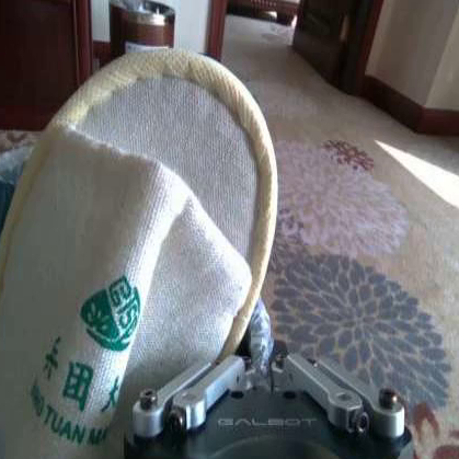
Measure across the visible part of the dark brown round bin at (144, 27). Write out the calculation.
Actual size ≈ 20.0 cm
Opposite edges: (110, 27), (173, 27)
Size in the image = 173 - 110 = 63 px
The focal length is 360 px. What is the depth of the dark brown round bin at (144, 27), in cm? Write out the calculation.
Depth = focal length × actual size / size in the image = 360 × 20.0 / 63 = 114.3 cm
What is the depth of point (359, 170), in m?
1.262
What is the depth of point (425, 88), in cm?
167.4
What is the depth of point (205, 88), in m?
0.154
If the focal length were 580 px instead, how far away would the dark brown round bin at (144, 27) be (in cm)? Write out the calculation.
Depth = focal length × actual size / size in the image = 580 × 20.0 / 63 = 184.1 cm
